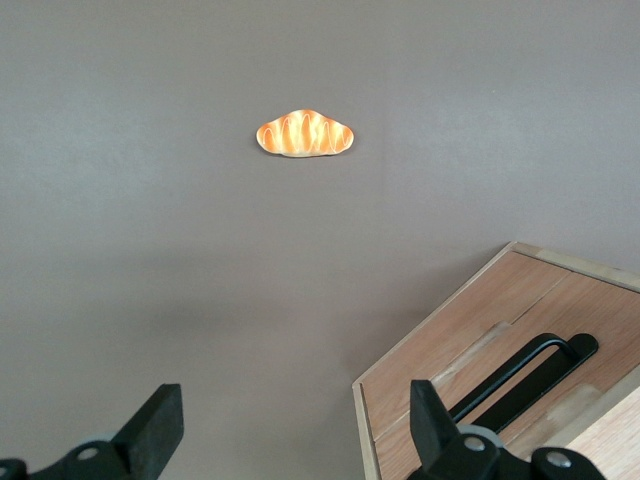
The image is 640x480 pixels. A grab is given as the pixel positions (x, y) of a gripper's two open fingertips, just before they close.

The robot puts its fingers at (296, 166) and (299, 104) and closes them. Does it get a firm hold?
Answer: Yes

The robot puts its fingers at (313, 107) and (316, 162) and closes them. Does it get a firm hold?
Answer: Yes

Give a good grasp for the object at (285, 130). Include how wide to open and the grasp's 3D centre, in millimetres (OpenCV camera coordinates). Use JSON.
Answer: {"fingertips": [[303, 105], [307, 164]], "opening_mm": 83, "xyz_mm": [-25, -157, 554]}

